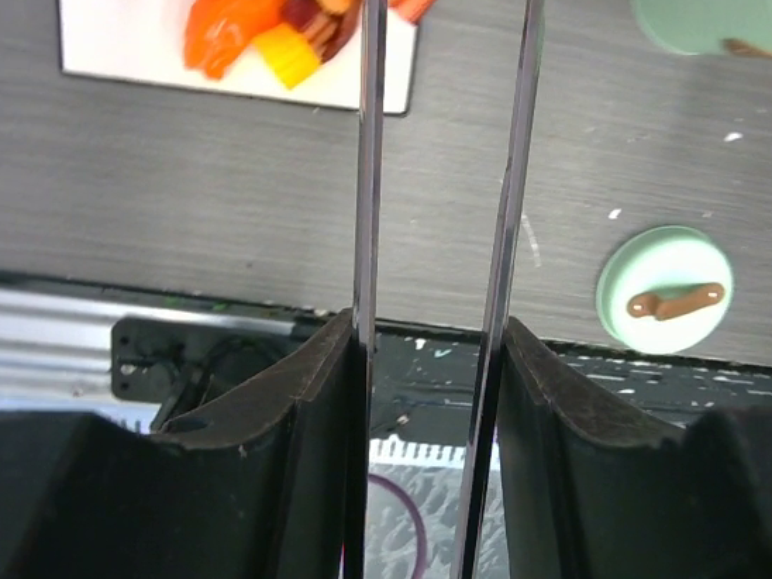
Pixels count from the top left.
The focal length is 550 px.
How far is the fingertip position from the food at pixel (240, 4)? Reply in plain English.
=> The food at pixel (240, 4) lies roughly 25.7 centimetres from the fingertips.
